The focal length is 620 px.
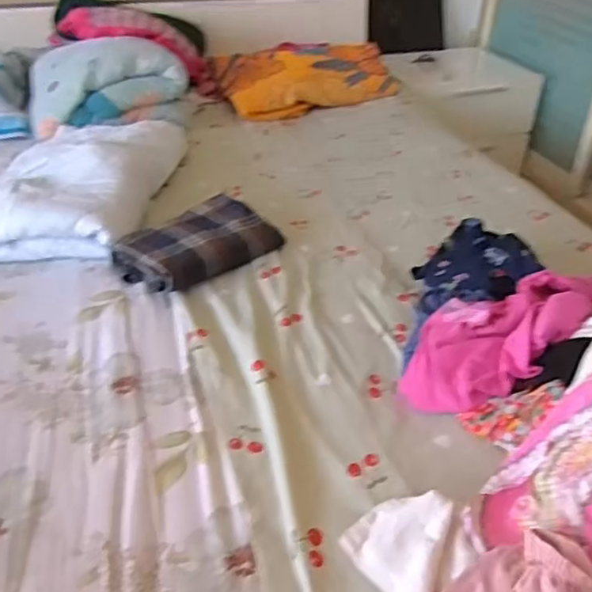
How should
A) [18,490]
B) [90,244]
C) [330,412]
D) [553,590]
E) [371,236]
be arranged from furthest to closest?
1. [371,236]
2. [90,244]
3. [330,412]
4. [18,490]
5. [553,590]

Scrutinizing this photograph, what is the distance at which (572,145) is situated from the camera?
2.22m

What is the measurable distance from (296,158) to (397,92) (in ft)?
1.91

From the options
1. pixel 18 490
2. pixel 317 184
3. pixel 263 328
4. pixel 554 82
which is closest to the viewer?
pixel 18 490

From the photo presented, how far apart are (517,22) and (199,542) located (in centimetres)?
241.1

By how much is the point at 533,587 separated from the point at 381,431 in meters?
0.27

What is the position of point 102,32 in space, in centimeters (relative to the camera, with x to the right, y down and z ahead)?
(-52.4, -71.6, 169.8)

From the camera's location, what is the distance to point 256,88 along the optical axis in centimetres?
169.2

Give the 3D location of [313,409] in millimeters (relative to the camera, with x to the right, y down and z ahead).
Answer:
(23, 149, 816)

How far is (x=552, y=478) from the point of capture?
0.67 meters

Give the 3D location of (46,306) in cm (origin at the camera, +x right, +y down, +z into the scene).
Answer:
(-39.8, 1.7, 100.2)

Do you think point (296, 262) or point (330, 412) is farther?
point (296, 262)

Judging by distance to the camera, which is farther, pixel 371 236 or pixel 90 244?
pixel 371 236

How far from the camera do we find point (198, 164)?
1426 mm

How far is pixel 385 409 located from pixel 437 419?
69mm

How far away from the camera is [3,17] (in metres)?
2.23

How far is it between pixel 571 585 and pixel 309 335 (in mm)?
492

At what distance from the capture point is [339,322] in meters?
0.97

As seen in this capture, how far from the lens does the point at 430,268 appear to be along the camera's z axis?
99.7 cm

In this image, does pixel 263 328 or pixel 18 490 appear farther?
pixel 263 328

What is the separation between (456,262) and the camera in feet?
3.33

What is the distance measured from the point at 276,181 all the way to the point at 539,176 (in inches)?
52.05

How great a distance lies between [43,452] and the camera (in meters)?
0.76
